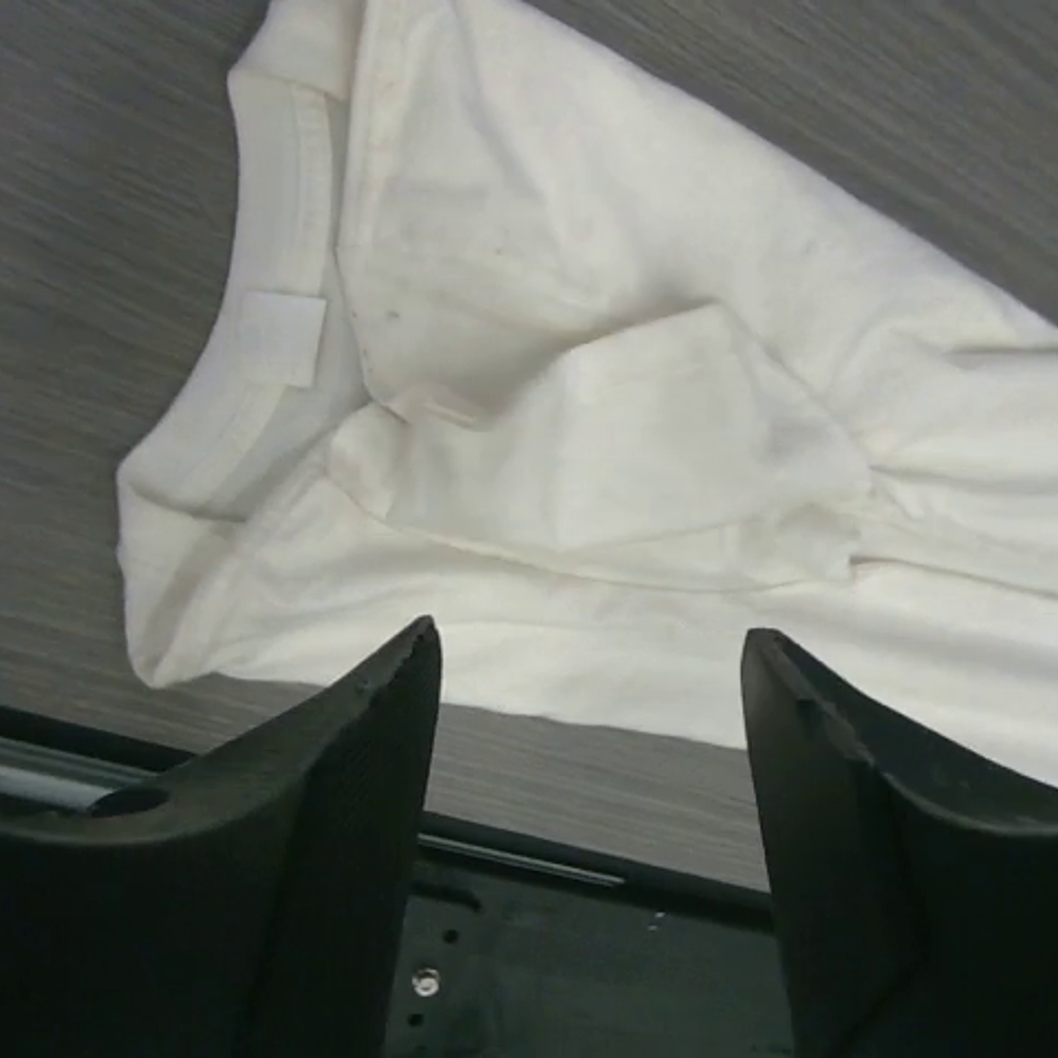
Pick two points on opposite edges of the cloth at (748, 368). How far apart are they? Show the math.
Physical span ≈ 24.5 cm
Edges: (703, 738), (776, 150)
Apparent span = √((776 − 703)² + (738 − 150)²) = 593 px
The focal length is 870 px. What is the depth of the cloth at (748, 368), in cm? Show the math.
Distance from the camera = focal length × physical span / apparent span = 870 × 24.5 / 593 = 35.9 cm
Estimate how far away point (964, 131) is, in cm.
35.8
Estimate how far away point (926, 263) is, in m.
0.36
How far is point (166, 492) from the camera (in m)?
0.29
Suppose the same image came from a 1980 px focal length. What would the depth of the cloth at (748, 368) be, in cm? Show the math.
Distance from the camera = focal length × physical span / apparent span = 1980 × 24.5 / 593 = 81.8 cm
